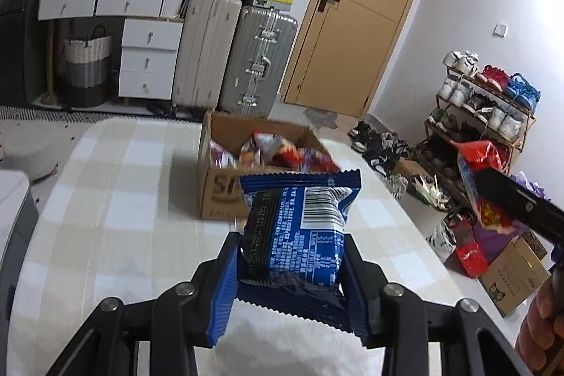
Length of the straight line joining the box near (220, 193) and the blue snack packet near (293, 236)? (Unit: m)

0.297

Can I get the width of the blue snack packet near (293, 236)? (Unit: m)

0.046

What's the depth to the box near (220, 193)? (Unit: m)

0.389

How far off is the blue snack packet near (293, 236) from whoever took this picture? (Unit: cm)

11.3

